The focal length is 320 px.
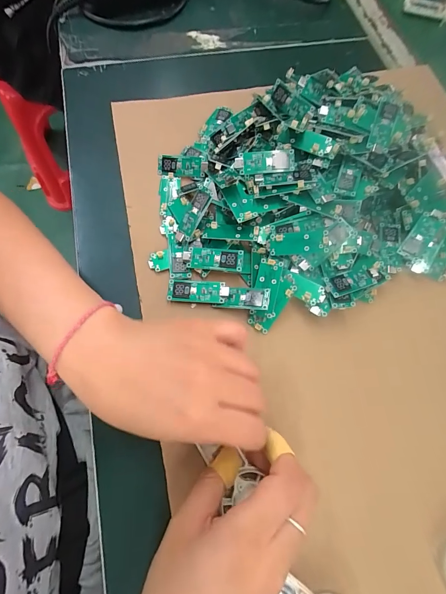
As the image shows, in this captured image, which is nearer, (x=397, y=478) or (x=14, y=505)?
(x=14, y=505)

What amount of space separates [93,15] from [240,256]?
1.211 ft

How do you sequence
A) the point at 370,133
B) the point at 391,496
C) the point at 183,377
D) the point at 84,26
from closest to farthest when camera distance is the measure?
1. the point at 183,377
2. the point at 391,496
3. the point at 370,133
4. the point at 84,26

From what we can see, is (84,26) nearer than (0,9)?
Yes

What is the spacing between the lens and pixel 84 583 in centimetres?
27.6

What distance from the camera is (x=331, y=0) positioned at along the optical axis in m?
0.401

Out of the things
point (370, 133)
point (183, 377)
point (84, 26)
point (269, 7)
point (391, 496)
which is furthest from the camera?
point (269, 7)

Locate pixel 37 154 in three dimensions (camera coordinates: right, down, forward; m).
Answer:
(-0.545, -0.420, 0.895)

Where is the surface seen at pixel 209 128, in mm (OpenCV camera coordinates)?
(-14, -181, 324)

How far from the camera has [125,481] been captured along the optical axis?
0.786 ft

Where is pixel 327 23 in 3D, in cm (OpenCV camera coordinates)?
(14.2, -37.4, 40.5)

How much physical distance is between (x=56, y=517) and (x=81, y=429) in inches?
3.17

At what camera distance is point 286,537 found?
0.585 ft

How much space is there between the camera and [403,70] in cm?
37.8

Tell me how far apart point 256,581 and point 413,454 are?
0.152 m

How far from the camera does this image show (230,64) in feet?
1.229

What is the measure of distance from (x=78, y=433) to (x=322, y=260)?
261 millimetres

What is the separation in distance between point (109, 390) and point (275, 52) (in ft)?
1.435

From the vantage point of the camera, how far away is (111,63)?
351 millimetres

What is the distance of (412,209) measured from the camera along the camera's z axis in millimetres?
286

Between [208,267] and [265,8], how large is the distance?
0.408m

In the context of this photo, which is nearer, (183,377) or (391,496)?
(183,377)

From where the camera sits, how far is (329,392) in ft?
0.864
